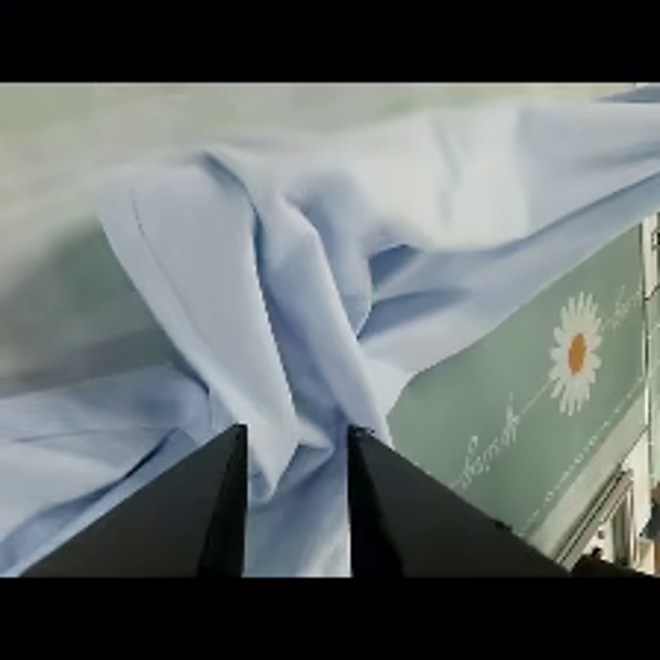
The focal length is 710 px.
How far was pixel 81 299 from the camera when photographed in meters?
0.304

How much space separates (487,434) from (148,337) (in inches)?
13.55

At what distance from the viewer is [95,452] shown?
0.317m

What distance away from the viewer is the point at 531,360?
62.5 centimetres

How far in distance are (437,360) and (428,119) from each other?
16.8 centimetres

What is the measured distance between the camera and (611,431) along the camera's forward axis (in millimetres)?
782

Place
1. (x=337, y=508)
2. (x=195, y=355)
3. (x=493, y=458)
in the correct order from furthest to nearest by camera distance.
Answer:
(x=493, y=458)
(x=337, y=508)
(x=195, y=355)

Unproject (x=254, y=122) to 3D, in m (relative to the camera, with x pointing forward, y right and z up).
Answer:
(0.364, -0.027, 0.113)

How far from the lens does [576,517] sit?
29.03 inches

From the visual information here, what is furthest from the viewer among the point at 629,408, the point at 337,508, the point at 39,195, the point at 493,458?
the point at 629,408

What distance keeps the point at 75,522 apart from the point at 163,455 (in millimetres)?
51

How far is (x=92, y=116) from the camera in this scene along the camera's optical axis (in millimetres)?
299

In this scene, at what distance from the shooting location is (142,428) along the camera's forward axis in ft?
1.095

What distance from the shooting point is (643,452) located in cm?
86.1

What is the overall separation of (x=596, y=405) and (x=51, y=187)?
0.626 meters

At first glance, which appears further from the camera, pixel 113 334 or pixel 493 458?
pixel 493 458

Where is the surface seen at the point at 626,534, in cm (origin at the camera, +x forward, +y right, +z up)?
(84.1, 37.8, -23.0)

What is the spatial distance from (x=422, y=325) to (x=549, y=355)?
0.711 feet

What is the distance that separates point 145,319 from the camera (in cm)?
32.9

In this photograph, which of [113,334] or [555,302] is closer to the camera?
[113,334]

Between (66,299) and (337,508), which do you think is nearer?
(66,299)

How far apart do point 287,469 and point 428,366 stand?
15.0cm

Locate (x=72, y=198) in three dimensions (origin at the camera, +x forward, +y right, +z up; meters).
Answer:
(0.296, -0.099, 0.060)
